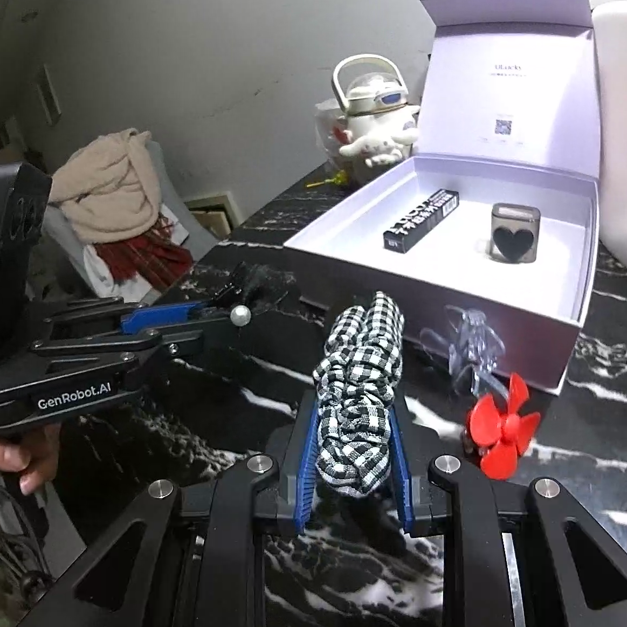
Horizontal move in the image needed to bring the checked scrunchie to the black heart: right.
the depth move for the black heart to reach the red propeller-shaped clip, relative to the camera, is closer
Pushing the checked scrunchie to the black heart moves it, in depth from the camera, farther
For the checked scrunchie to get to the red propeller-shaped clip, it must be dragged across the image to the right.
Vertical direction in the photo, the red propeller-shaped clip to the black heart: up.
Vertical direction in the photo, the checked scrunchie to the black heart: up.
